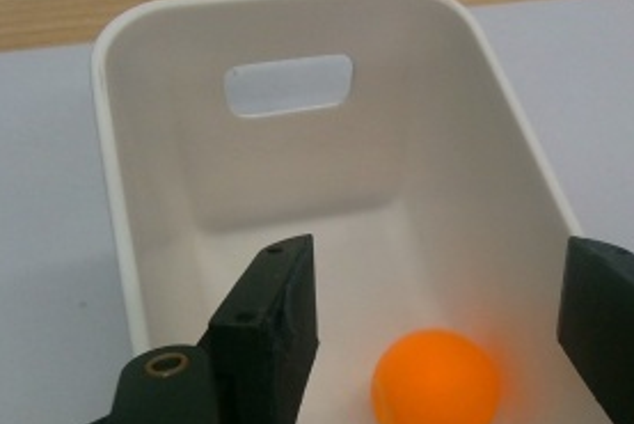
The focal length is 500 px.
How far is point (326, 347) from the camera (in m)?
0.197
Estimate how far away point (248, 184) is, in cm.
18.9
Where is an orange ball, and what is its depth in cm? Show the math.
Pixel: (436, 393)
Opposite edges: (377, 363), (494, 421)
Apparent span = sqrt((494 - 377)**2 + (421 - 363)**2) = 131 px
Physical span ~ 4.5 cm
Depth = focal length * physical span / apparent span = 500 * 4.5 / 131 = 17.2 cm
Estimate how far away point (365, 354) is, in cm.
19.7
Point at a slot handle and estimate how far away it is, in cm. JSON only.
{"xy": [289, 85], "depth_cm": 25.0}
